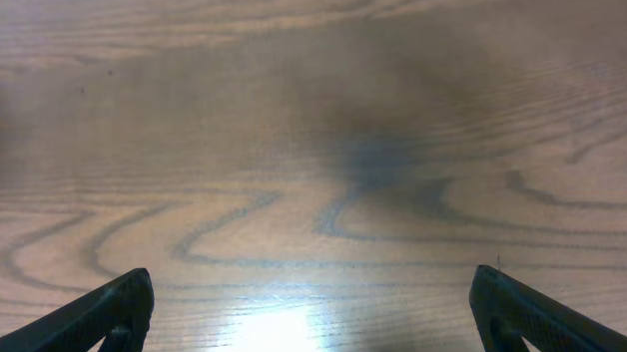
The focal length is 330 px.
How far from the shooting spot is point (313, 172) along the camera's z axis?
30.6 cm

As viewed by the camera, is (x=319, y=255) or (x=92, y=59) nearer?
(x=319, y=255)

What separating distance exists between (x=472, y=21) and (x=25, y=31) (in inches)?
20.37

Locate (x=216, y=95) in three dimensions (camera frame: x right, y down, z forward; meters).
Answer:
(-0.102, -0.084, 0.336)

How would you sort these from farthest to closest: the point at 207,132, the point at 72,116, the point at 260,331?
1. the point at 72,116
2. the point at 207,132
3. the point at 260,331

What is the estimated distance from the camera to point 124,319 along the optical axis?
0.267 feet

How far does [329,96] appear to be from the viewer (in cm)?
32.2

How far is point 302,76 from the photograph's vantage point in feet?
1.082

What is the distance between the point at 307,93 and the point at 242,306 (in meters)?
0.210

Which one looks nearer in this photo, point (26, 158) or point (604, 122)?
point (604, 122)

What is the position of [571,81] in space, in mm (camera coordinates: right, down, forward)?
(237, -87, 298)

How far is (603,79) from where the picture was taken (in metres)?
0.295

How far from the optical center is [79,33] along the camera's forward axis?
1.238 feet

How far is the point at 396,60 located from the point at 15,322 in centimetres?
44.9

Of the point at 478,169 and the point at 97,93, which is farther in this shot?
the point at 97,93

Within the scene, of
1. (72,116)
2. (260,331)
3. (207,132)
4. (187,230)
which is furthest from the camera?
(72,116)

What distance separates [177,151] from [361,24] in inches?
9.08

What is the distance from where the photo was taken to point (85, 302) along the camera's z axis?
7.0cm

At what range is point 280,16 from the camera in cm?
34.9

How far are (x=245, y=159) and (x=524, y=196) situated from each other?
253mm

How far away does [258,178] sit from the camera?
0.310 meters

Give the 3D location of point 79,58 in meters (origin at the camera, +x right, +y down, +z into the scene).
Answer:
(-0.272, -0.137, 0.369)

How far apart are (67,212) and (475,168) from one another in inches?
15.76
